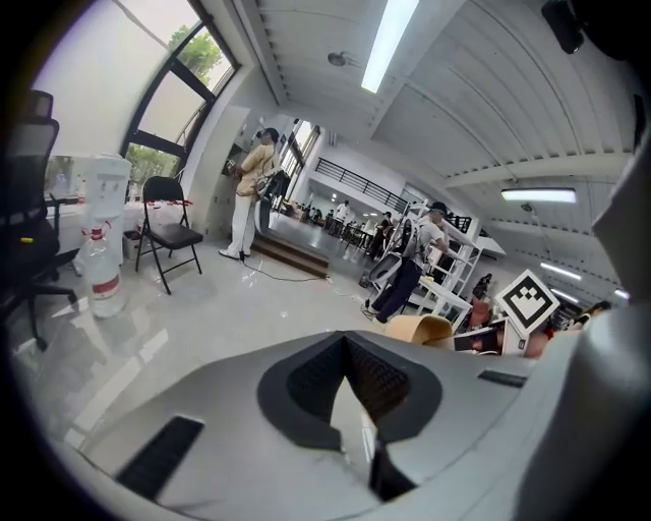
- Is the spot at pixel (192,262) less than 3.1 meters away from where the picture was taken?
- Yes
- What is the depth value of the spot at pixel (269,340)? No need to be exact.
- About 96 centimeters
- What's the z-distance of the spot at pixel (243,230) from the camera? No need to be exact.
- About 168 centimeters
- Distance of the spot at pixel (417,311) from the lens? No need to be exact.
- About 224 centimeters
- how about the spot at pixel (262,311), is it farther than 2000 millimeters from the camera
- No
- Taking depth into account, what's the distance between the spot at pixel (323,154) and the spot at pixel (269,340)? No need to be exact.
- About 438 centimeters
